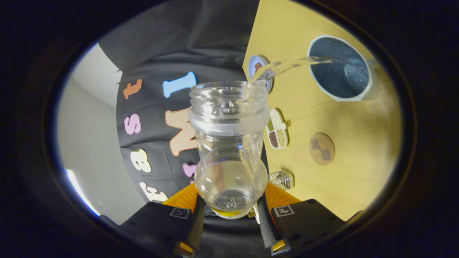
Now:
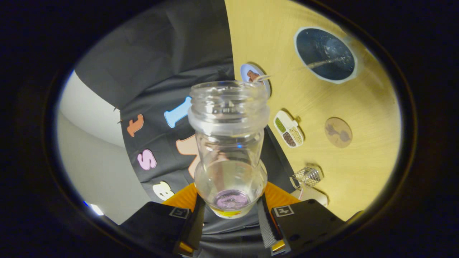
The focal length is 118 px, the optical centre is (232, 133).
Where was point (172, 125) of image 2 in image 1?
[167, 95]
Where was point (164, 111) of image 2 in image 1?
[164, 80]
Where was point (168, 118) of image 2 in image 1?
[165, 88]
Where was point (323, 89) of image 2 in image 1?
[323, 102]
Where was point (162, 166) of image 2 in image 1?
[146, 133]
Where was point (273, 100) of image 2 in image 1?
[271, 97]
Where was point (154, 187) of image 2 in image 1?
[132, 154]
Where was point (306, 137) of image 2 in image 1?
[290, 143]
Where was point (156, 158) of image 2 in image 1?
[142, 124]
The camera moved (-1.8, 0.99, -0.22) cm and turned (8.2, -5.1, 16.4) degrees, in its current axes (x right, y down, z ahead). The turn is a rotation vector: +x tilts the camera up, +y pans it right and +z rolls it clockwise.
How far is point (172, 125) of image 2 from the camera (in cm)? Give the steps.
Match in image 1: (167, 95)
Lens distortion: too large to triangulate
Estimated depth ≈ 87.2 cm
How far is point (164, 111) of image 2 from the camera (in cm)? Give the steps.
Match in image 1: (164, 80)
Lens distortion: too large to triangulate
Estimated depth ≈ 89.8 cm
